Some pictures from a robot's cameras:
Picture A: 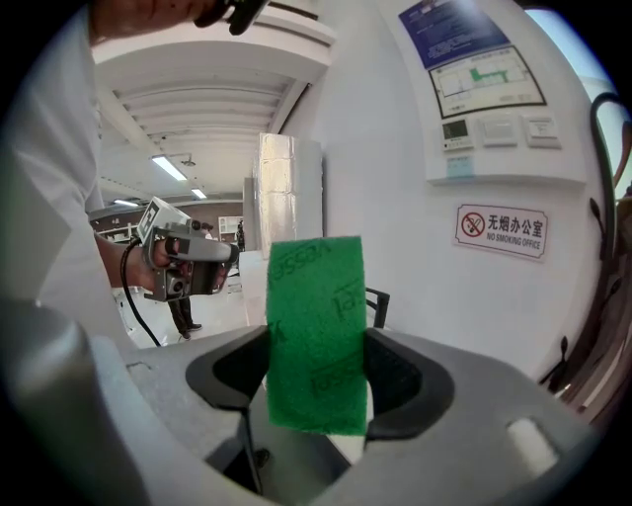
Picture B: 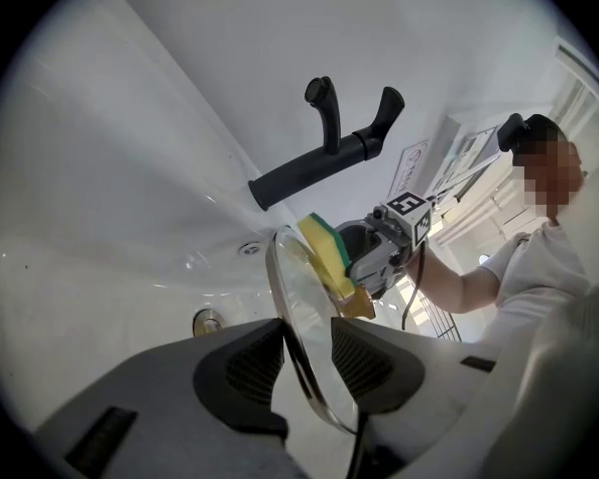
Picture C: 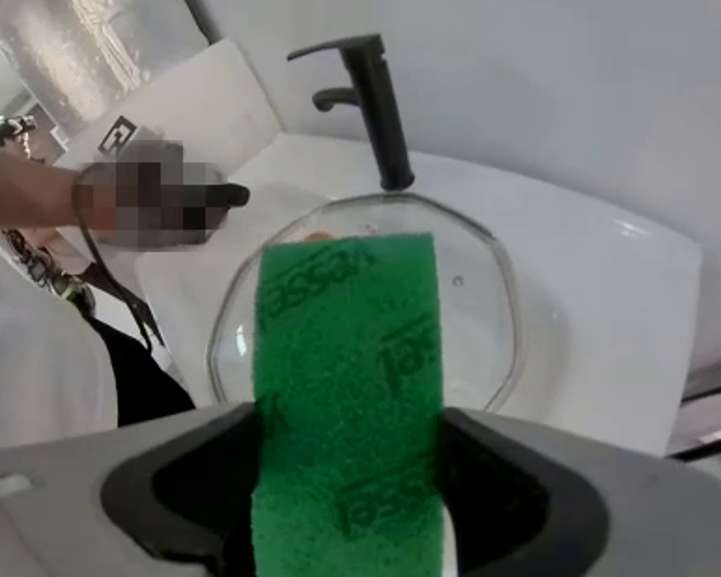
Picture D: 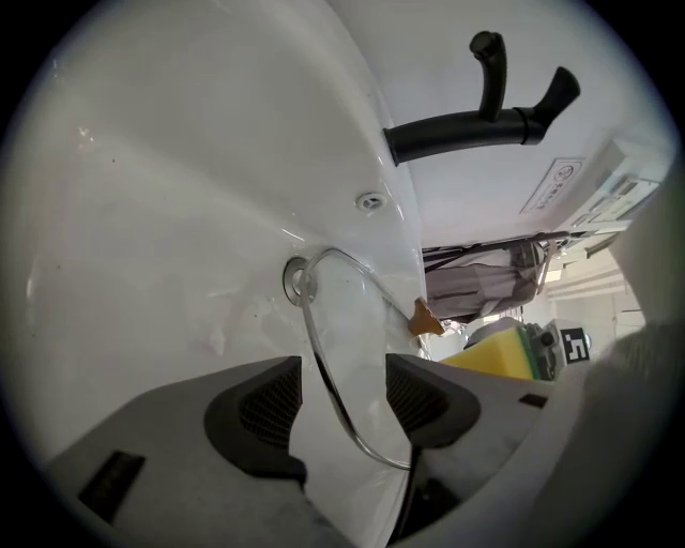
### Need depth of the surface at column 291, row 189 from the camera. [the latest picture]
approximately 128 millimeters

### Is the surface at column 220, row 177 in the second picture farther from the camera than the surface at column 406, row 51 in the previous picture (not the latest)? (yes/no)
no

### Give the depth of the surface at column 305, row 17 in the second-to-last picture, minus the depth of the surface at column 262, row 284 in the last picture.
162 millimeters

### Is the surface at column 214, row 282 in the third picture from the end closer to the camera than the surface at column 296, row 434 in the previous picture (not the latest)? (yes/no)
no

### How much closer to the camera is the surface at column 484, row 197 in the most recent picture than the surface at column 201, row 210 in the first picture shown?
3499 millimeters

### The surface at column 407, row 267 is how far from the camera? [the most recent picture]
approximately 328 millimeters

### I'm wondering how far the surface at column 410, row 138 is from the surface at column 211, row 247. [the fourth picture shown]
approximately 210 millimeters

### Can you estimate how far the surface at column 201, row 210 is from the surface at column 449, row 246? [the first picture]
approximately 5396 millimeters

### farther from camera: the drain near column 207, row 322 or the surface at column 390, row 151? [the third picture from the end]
the surface at column 390, row 151

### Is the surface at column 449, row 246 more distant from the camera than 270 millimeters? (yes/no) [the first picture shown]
yes

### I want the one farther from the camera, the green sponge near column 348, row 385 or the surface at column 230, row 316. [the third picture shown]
the surface at column 230, row 316

